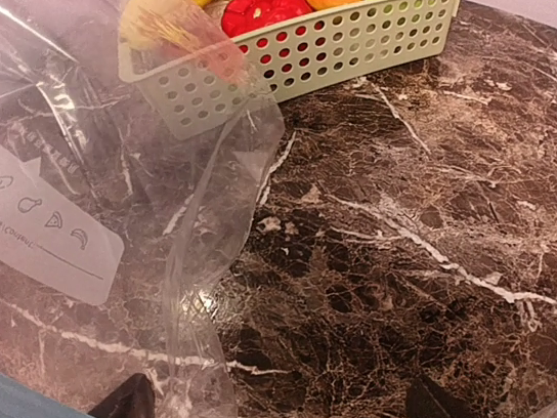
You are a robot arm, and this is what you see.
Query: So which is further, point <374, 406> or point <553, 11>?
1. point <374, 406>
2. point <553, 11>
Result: 2. point <553, 11>
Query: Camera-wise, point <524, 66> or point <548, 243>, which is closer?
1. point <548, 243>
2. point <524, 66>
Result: 1. point <548, 243>
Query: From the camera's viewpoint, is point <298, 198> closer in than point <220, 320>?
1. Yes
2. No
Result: 2. No
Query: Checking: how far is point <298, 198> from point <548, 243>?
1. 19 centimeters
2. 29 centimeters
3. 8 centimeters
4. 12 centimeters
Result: 1. 19 centimeters
